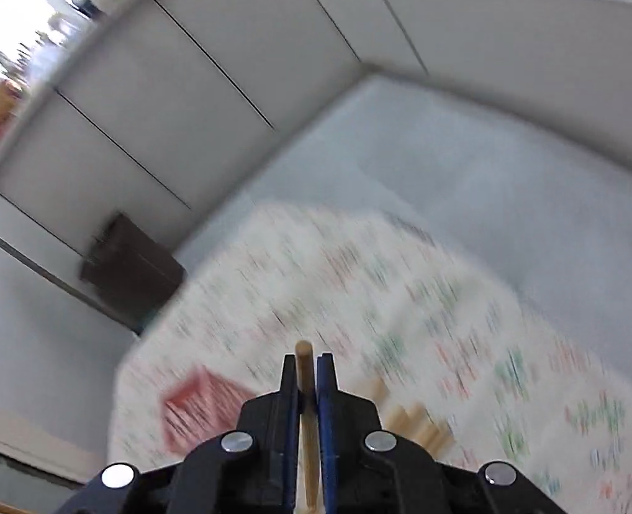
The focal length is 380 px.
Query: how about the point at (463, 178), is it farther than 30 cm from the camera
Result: yes
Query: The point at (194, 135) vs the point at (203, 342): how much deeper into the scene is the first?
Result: ~64 cm
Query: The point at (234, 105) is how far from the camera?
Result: ~119 cm
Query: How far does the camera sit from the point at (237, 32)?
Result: ~106 cm
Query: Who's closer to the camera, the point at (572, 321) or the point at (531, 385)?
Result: the point at (531, 385)
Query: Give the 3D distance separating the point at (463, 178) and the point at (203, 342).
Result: ~64 cm
